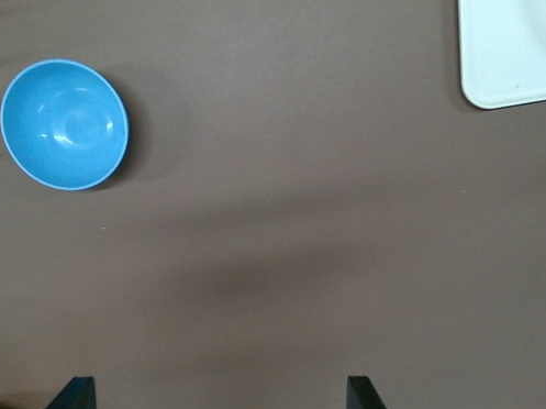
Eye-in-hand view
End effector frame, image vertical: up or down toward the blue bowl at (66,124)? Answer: Up
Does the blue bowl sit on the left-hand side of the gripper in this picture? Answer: Yes
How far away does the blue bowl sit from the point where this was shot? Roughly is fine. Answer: Roughly 48 centimeters
